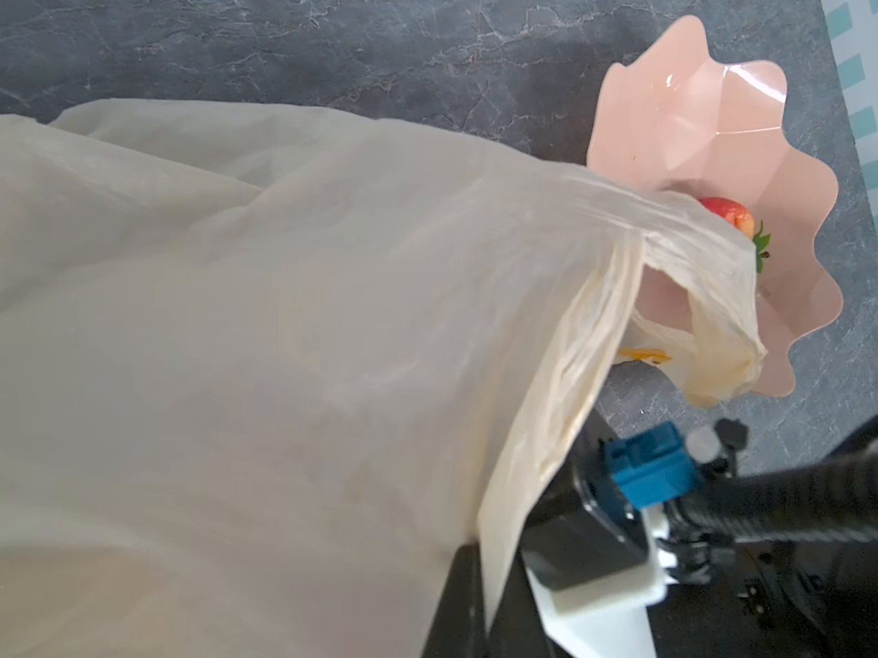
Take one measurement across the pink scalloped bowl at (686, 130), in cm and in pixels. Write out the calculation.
Real size ≈ 24.6 cm
Edge pixels: (639, 57), (833, 320)
Size in pixels = √((833 - 639)² + (320 - 57)²) = 327 px
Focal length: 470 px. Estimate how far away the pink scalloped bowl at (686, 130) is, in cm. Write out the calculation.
Depth = focal length × real size / size in pixels = 470 × 24.6 / 327 = 35.4 cm
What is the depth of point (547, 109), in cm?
35.2
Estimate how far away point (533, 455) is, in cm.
9.6
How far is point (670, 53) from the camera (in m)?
0.334
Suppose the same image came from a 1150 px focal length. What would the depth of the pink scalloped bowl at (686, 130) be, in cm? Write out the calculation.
Depth = focal length × real size / size in pixels = 1150 × 24.6 / 327 = 86.5 cm
